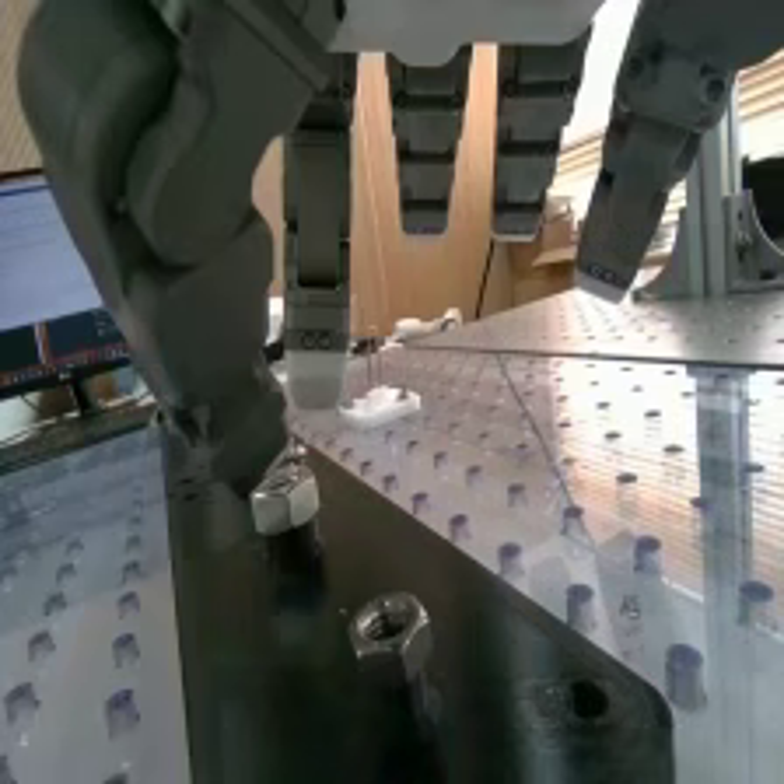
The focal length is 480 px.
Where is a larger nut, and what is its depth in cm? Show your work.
Position in the image: (390, 635)
Opposite edges: (356, 647), (428, 633)
Size in pixels = √((428 - 356)² + (647 - 633)²) = 73 px
Physical size ≈ 1.2 cm
Distance = focal length · physical size / size in pixels = 480 · 1.2 / 73 = 7.9 cm
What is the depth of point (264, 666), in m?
0.103
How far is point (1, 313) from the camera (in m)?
0.905
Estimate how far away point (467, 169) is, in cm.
322.3
